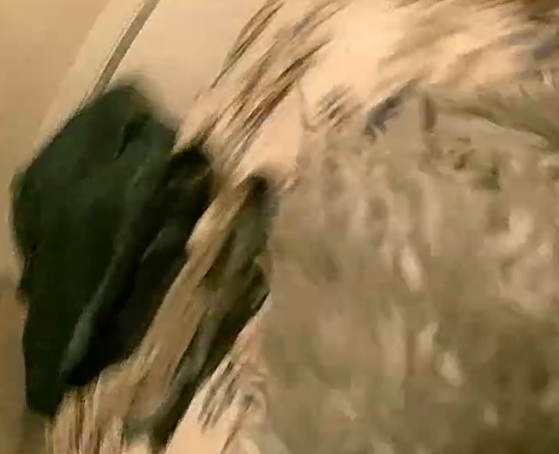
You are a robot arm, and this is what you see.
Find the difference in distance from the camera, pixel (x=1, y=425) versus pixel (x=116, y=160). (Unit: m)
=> 0.22 m
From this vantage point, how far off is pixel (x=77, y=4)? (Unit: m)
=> 1.50 m
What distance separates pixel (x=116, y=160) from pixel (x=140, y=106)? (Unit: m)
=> 0.30 m
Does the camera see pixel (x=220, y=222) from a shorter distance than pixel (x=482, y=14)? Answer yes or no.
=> no
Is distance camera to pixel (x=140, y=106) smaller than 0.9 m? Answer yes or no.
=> no
